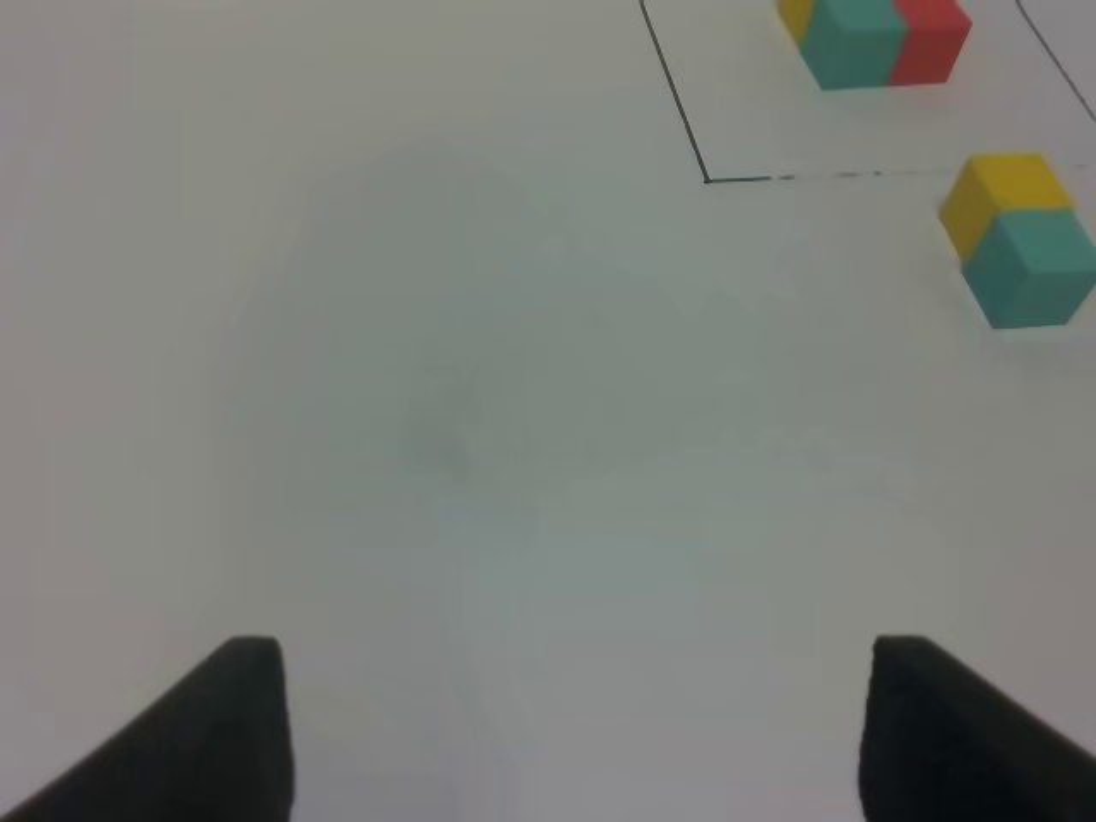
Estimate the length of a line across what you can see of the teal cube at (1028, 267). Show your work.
Real span ≈ 5.1 cm
Edge pixels: (1025, 213), (1033, 326)
Span in pixels = sqrt((1033 - 1025)^2 + (326 - 213)^2) = 113 px
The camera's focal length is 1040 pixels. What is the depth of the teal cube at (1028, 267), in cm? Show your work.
Distance = focal length * real span / span in pixels = 1040 * 5.1 / 113 = 46.9 cm
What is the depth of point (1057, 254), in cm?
46.4
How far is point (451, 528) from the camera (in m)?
0.394
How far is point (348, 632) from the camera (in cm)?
36.5
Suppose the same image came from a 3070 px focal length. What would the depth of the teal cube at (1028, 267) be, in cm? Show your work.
Distance = focal length * real span / span in pixels = 3070 * 5.1 / 113 = 138.6 cm
